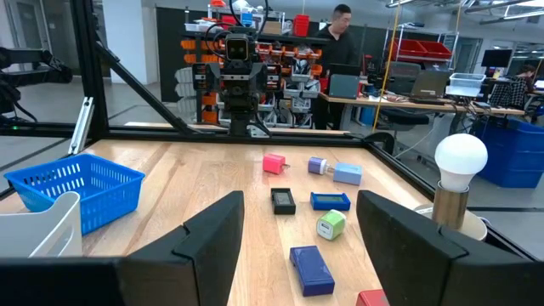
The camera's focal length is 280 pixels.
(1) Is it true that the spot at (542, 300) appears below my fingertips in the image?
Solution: Yes.
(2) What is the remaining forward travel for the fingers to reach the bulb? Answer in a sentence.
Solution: Ignoring sideways offset, the bulb is ahead of the fingertips along the gripper's pointing direction by 0.226 m.
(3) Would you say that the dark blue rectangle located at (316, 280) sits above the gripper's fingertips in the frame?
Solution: No.
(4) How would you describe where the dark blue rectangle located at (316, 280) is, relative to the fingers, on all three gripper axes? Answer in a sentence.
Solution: In the tool frame, the dark blue rectangle located at (316, 280) is offset from the fingertips by 0.034 m right, 0.169 m down and 0.126 m forward.
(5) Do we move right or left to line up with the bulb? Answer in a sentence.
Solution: Relative to my fingers, the bulb is on my right.
